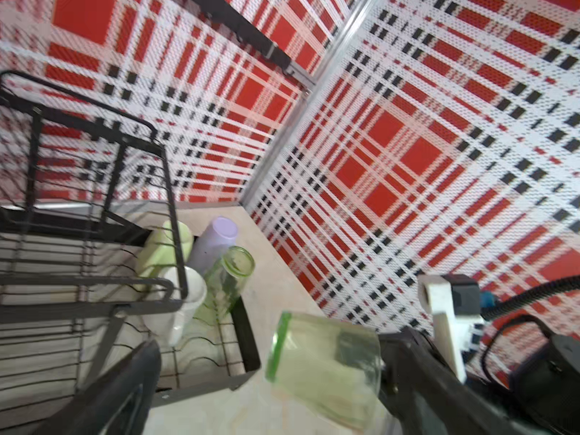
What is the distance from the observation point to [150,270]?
406 mm

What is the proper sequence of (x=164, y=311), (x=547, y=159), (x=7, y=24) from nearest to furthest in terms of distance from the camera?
(x=164, y=311)
(x=7, y=24)
(x=547, y=159)

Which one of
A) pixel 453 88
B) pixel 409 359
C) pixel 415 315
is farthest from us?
pixel 415 315

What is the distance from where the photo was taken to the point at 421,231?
65.4cm

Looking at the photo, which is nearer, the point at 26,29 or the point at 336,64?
the point at 26,29

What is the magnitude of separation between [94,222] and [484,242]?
815 mm

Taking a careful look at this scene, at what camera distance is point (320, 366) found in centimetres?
21.8

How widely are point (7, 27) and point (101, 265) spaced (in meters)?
0.342

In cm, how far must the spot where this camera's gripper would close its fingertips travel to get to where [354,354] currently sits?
15.0

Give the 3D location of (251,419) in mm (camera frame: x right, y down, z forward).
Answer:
(-68, 324, 418)

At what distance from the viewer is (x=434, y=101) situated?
0.620 m

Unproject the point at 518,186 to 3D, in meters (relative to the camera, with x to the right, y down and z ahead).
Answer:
(0.485, -0.062, 0.552)

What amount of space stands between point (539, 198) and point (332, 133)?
48.8cm

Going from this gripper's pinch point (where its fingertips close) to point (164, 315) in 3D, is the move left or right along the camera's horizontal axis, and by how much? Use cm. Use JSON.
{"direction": "left", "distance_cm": 19.2}

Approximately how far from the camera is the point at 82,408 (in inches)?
2.32

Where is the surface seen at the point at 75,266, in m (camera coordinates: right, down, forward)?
(-0.367, 0.079, 0.394)

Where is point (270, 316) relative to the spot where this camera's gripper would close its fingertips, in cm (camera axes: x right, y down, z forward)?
(-4.4, 18.2, 51.8)

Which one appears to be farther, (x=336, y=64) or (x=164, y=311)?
(x=336, y=64)

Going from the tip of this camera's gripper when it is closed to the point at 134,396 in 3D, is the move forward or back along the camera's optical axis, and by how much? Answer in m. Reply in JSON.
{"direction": "back", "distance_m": 0.017}

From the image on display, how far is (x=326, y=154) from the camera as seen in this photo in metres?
0.777

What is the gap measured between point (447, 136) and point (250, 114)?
508mm

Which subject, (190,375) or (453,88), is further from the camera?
(453,88)

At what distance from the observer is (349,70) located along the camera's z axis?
28.36 inches

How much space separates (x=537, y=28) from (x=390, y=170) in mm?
367

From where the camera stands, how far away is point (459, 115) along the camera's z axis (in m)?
0.597

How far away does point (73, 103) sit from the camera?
0.409 m

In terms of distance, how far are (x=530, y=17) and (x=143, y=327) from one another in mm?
930
